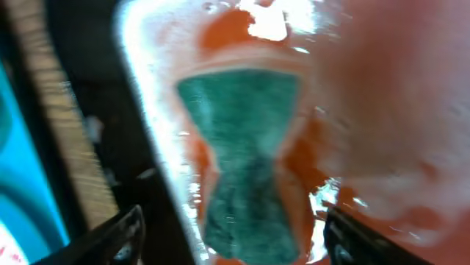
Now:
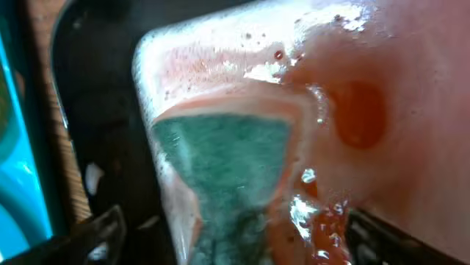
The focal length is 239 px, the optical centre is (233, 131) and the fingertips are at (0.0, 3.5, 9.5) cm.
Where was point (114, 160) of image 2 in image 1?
[113, 116]
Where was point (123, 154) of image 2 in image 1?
[119, 111]
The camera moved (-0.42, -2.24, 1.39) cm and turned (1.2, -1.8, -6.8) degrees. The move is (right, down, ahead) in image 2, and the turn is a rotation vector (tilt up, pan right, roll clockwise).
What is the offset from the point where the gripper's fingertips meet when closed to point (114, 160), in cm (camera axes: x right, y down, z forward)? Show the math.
Match in image 1: (113, 116)
Lens distortion: small
Without the rotation = (113, 116) rotated by (-1.2, 1.8, 6.8) degrees = (125, 108)
Parallax in y = 108 - 160 = -52 px
Pixels from centre = 108 - 131 = -23 px
Depth = (focal length · move down - pixels from centre · move ahead) / parallax = (239 · (-2.24) - (-23) · 1.39) / (-52) = (-535.36 - (-31.97)) / (-52) = -503.39 / (-52) = 9.7 cm
Right of the camera = (x - centre x) · depth / focal length = (114 - 233) · 9.7 / 239 = -4.8 cm
Down from the camera = (y - centre y) · depth / focal length = (160 - 131) · 9.7 / 239 = 1.2 cm
From the fingertips = (right, down, depth) - fingertips = (-4.8, 1.2, 9.7) - (0.0, 3.5, 9.5) = (-4.8, -2.3, 0.2) cm
Between the fingers? no
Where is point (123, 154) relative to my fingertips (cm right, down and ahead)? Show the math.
Match in image 1: (119, 111)
Lens distortion: small
Without the rotation = (119, 111) rotated by (-1.2, 1.8, 6.8) degrees = (131, 104)
Parallax in y = 104 - 154 = -50 px
Pixels from centre = 104 - 131 = -27 px
Depth = (focal length · move down - pixels from centre · move ahead) / parallax = (239 · (-2.24) - (-27) · 1.39) / (-50) = (-535.36 - (-37.53)) / (-50) = -497.83 / (-50) = 10.0 cm
Right of the camera = (x - centre x) · depth / focal length = (123 - 233) · 10.0 / 239 = -4.6 cm
Down from the camera = (y - centre y) · depth / focal length = (154 - 131) · 10.0 / 239 = 1.0 cm
From the fingertips = (right, down, depth) - fingertips = (-4.6, 1.0, 10.0) - (0.0, 3.5, 9.5) = (-4.6, -2.5, 0.5) cm
Between the fingers? no
